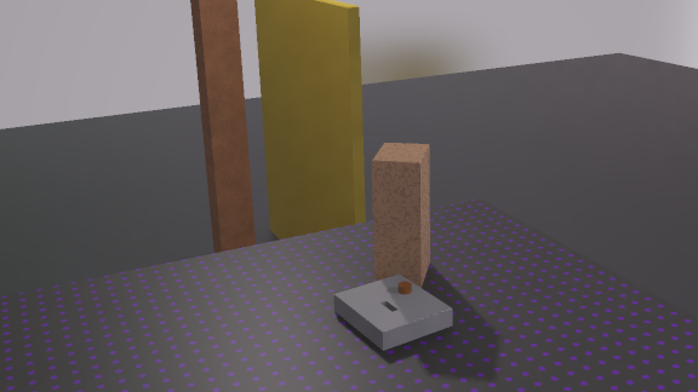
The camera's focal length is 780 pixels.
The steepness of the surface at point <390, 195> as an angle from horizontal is 90 degrees.
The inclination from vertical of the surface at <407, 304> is 90 degrees.
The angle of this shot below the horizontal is 20 degrees.
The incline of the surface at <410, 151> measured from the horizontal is 0 degrees.
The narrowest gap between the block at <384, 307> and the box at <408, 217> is 0.7 centimeters.
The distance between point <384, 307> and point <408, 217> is 11.1 centimeters.
